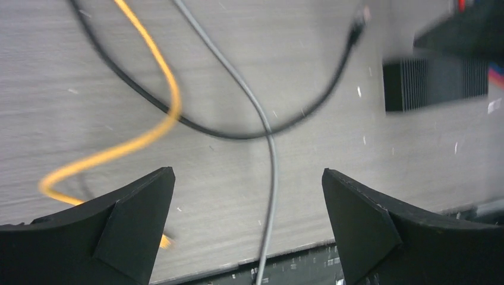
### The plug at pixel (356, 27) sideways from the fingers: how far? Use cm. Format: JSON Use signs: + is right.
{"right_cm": 13.2}

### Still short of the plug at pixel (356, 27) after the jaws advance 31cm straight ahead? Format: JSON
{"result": false}

